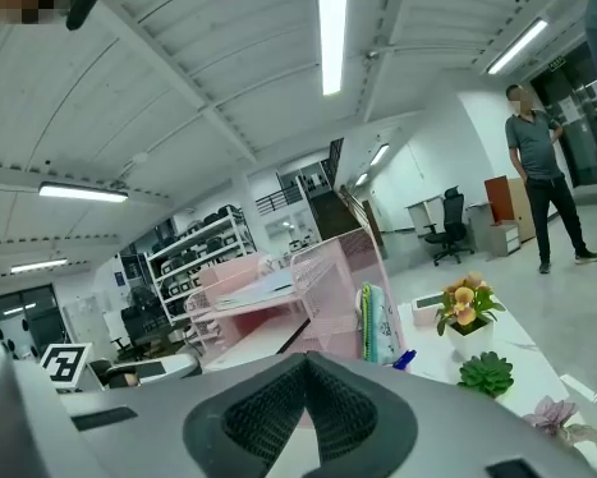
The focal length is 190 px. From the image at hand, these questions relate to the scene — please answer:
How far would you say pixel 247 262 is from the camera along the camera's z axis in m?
0.526

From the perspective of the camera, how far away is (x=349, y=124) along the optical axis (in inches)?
118.50

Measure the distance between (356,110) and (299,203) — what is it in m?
2.478

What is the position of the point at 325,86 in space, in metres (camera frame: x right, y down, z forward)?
(0.248, -1.539, 1.668)

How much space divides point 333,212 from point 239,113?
134.75 inches

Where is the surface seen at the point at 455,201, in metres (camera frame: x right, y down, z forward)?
(2.401, -0.629, 2.433)

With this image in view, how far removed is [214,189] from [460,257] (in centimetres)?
441.2

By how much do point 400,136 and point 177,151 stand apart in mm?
4240

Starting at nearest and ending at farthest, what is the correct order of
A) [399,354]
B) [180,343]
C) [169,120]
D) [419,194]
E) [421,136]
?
[399,354], [169,120], [180,343], [421,136], [419,194]

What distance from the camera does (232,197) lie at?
12.007 ft

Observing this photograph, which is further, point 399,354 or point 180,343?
point 180,343

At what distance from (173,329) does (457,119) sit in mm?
5551

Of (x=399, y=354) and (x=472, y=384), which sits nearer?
(x=472, y=384)

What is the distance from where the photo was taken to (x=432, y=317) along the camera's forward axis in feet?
1.218

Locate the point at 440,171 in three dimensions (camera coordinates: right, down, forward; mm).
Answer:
(2619, -1308, 3012)

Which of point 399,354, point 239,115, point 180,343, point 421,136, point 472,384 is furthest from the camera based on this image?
point 421,136

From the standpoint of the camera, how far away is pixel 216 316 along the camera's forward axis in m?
0.281

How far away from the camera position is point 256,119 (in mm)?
2430

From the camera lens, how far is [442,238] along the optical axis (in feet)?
8.348

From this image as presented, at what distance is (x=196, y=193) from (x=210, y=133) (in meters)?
1.406

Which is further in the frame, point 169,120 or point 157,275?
point 157,275

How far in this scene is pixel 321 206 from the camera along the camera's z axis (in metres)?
5.091

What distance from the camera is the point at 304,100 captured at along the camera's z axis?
7.682 feet
